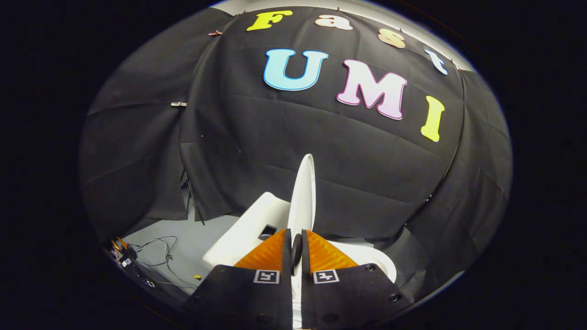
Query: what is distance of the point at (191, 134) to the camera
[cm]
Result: Relative to the camera, the point at (191, 134) sits at a depth of 75.3 cm.
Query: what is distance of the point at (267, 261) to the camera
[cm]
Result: Relative to the camera, the point at (267, 261) sits at a depth of 8.1 cm.
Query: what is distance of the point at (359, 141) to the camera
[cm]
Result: Relative to the camera, the point at (359, 141) sits at a depth of 71.2 cm.
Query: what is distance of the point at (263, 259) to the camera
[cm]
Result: Relative to the camera, the point at (263, 259) sits at a depth of 8.3 cm.
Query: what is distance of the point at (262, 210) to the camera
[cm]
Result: Relative to the camera, the point at (262, 210) sits at a depth of 48.1 cm.
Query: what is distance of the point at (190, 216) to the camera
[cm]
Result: Relative to the camera, the point at (190, 216) sits at a depth of 112.4 cm.
